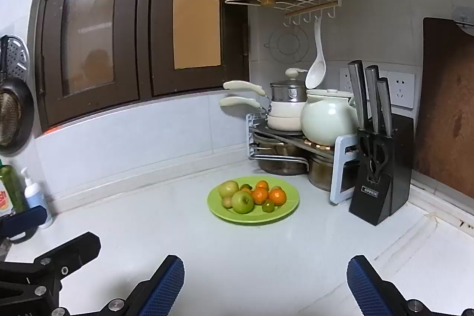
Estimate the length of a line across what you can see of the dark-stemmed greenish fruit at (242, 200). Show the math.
Actual span ~ 5.1 cm
Edge pixels: (239, 191), (246, 213)
Span in pixels = sqrt((246 - 239)**2 + (213 - 191)**2) = 23 px
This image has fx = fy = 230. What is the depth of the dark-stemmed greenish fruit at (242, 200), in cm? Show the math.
Distance = focal length * actual span / span in pixels = 230 * 5.1 / 23 = 51.0 cm
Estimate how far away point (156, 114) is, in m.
0.611
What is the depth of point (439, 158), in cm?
42.3
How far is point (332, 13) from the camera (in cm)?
47.3
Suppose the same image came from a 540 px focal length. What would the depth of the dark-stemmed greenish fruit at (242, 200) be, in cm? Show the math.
Distance = focal length * actual span / span in pixels = 540 * 5.1 / 23 = 119.7 cm
